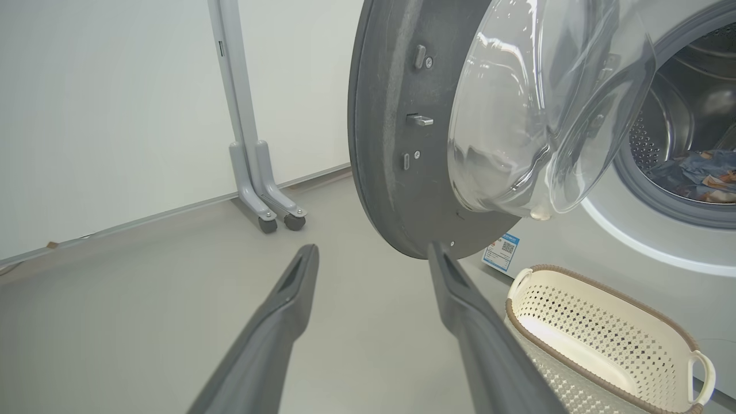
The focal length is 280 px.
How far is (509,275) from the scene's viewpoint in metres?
0.722

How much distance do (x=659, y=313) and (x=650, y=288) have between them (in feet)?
0.152

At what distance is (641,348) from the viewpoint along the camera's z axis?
0.503 m

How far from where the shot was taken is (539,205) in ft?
0.979

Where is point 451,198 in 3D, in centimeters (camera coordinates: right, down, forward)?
(9.7, -2.8, 32.7)

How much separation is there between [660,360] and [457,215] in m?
0.500

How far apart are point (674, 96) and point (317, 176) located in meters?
1.043

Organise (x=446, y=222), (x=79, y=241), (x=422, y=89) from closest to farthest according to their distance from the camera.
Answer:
(x=422, y=89) → (x=446, y=222) → (x=79, y=241)

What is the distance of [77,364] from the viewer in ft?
1.605

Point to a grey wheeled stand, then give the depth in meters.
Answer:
(259, 172), 0.970 meters

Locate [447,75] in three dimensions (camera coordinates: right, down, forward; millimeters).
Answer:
(66, -124, 231)

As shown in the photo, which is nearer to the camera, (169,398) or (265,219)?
(169,398)

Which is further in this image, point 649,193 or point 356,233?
point 356,233

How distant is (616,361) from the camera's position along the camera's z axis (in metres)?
0.520

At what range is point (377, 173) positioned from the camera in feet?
0.826

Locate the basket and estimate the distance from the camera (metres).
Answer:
[660, 322], 0.475 metres

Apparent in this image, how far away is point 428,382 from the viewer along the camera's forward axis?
1.629ft

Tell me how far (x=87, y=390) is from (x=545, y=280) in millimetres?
874

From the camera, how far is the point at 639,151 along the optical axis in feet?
1.512
